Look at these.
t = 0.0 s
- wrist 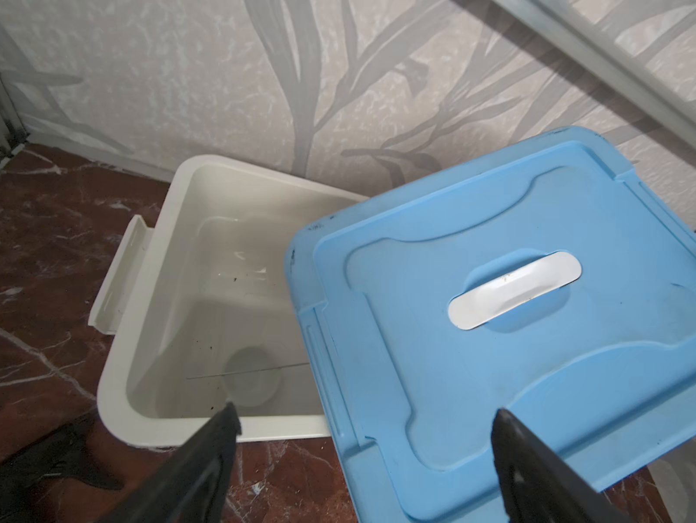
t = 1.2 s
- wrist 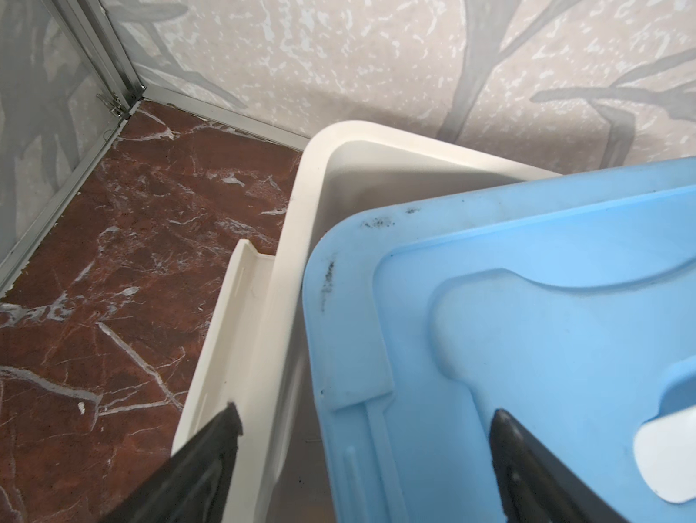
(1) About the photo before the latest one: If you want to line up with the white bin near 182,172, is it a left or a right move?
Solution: left
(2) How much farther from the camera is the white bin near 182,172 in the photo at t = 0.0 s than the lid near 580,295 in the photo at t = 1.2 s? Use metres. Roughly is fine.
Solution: 0.14
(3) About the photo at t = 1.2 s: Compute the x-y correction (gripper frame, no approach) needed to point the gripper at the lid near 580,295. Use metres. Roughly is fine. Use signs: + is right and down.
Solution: (0.10, -0.01)
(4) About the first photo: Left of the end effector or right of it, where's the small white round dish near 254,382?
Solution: left
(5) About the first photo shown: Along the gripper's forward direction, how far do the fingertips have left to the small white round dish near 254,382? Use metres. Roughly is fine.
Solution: 0.19
